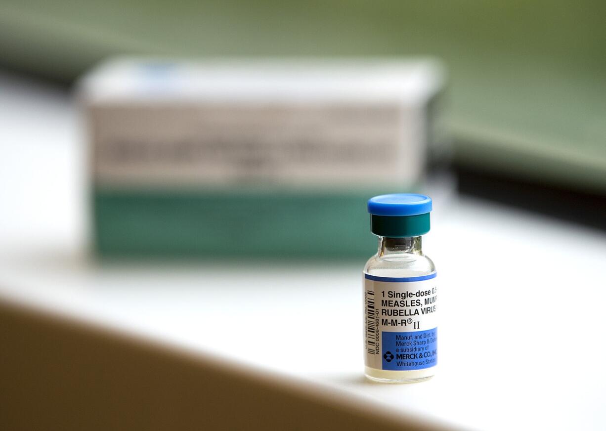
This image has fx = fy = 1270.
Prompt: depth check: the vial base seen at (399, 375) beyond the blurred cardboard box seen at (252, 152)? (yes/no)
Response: no

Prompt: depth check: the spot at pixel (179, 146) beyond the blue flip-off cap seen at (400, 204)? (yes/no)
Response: yes

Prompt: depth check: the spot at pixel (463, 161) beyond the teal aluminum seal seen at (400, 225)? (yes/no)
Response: yes

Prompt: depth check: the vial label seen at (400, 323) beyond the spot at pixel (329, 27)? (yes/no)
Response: no

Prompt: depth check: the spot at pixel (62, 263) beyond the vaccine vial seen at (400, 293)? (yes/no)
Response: yes

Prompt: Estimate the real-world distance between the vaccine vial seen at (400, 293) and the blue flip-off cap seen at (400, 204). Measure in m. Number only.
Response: 0.019

